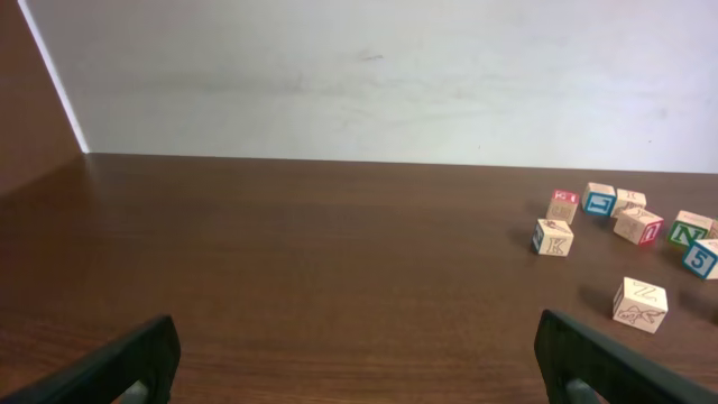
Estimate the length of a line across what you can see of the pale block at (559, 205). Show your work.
Physical size ≈ 3.1 cm
Opposite edges: (550, 202), (575, 210)
Size in the image = √((575 − 550)² + (210 − 202)²) = 26 px
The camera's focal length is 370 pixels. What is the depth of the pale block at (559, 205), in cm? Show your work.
Depth = focal length × physical size ÷ size in the image = 370 × 3.1 ÷ 26 = 44.1 cm
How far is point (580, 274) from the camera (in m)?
0.378
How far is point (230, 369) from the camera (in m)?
0.279
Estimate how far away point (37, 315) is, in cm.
32.6
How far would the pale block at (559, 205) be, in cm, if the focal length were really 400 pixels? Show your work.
Depth = focal length × physical size ÷ size in the image = 400 × 3.1 ÷ 26 = 47.7 cm
